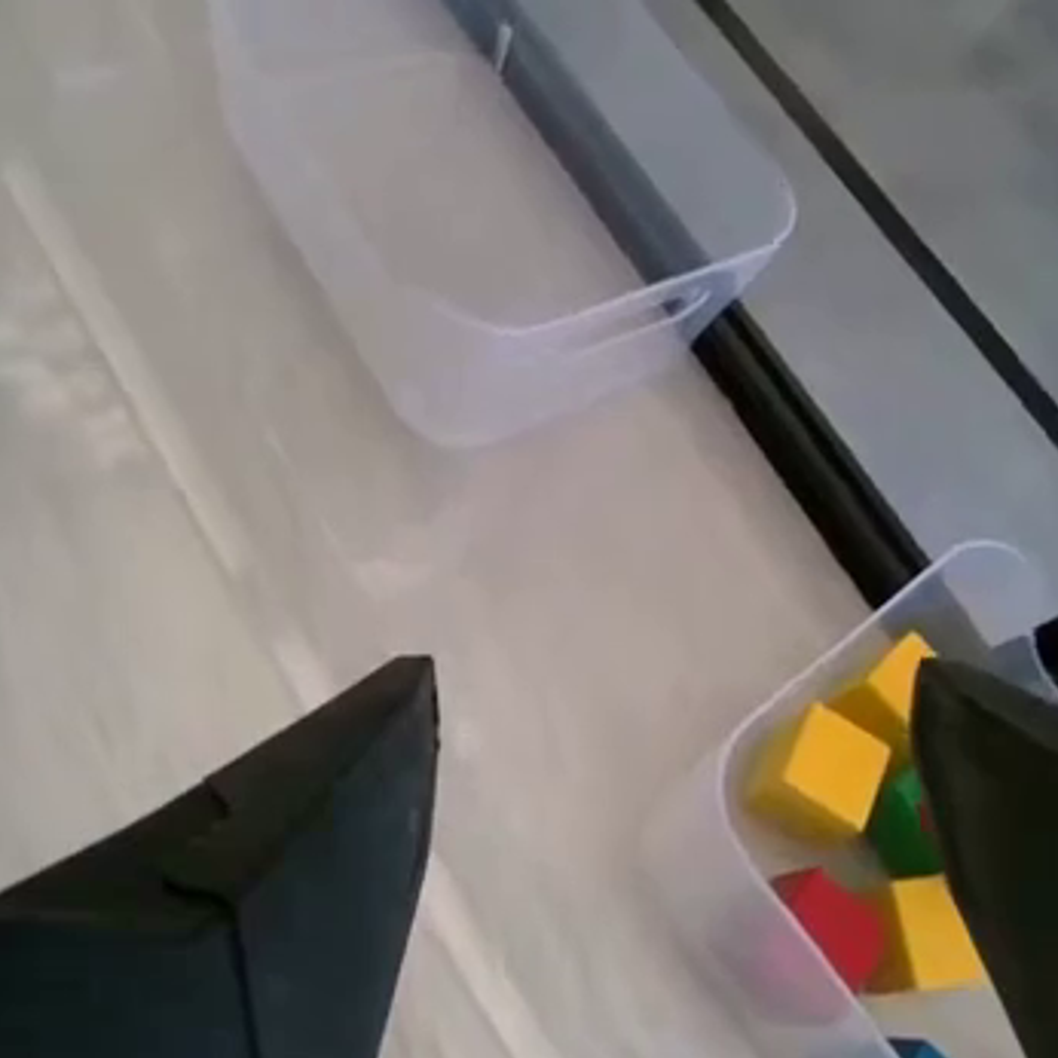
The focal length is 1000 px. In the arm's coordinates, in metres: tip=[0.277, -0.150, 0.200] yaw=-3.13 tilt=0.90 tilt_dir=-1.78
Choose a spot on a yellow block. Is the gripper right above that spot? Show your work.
Yellow block: at (817, 762)
Where the gripper would land: (423, 953)
Error right in the picture ≈ 0.111 m
Error up in the picture ≈ 0.054 m
Picture right, in the arm's axes = (cos(yaw), sin(yaw)) = (cos(-3.13), sin(-3.13)) = (-1.000, -0.012)
Picture up, in the arm's axes = (-sin(yaw), cos(yaw)) = (0.012, -1.000)
Move = error right × picture right + error up × picture up = 0.111 × (-1.000, -0.012) + 0.054 × (0.012, -1.000) = (-0.110, -0.055) m
Goal = tip + move = (0.277, -0.150) + (-0.110, -0.055) = (0.167, -0.205) m
Length of the move = √((-0.110)² + (-0.055)²) = 0.123 m
Lined up (within 0.02 m)? 0.123 ≥ 0.02, so no
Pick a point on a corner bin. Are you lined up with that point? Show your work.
Corner bin: at (533, 203)
Where the gripper would land: (423, 953)
Error right in the picture ≈ 0.020 m
Error up in the picture ≈ 0.288 m
Picture right, in the arm's axes = (cos(yaw), sin(yaw)) = (cos(-3.13), sin(-3.13)) = (-1.000, -0.012)
Picture up, in the arm's axes = (-sin(yaw), cos(yaw)) = (0.012, -1.000)
Move = error right × picture right + error up × picture up = 0.020 × (-1.000, -0.012) + 0.288 × (0.012, -1.000) = (-0.017, -0.288) m
Goal = tip + move = (0.277, -0.150) + (-0.017, -0.288) = (0.260, -0.438) m
Length of the move = √((-0.017)² + (-0.288)²) = 0.289 m
Lined up (within 0.02 m)? 0.289 ≥ 0.02, so no
